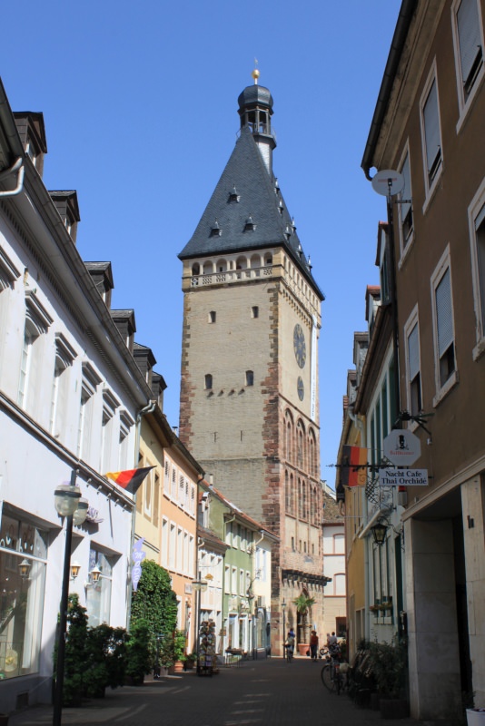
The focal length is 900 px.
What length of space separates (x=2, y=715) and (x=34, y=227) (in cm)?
709

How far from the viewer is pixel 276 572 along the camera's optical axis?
60.8 metres

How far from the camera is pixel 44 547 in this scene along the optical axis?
606 inches

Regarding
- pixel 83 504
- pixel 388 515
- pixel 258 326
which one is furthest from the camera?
pixel 258 326

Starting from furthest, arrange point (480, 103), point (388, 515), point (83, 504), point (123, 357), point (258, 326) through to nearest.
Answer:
point (258, 326) > point (123, 357) > point (388, 515) > point (83, 504) > point (480, 103)

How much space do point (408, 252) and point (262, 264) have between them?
192 ft

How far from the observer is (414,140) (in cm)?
1296

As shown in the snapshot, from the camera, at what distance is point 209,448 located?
2566 inches

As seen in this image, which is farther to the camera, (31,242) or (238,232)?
(238,232)

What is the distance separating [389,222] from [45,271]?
566 cm

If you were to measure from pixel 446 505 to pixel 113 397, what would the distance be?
1133cm

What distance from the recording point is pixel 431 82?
11.8 m

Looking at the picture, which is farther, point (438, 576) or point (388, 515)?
point (388, 515)

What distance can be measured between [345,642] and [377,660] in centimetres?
2161

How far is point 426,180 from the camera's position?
472 inches

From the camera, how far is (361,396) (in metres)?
22.2

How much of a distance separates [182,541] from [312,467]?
41.0 metres

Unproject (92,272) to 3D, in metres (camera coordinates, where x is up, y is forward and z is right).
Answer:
(2.07, 20.52, -3.44)

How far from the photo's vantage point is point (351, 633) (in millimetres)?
30750

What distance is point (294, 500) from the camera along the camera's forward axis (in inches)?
2655

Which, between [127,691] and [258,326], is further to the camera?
[258,326]

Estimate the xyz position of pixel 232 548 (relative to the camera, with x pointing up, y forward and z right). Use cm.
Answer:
(-988, 4769, -56)

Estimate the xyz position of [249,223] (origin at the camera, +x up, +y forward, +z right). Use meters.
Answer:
(11.64, 74.81, 0.57)
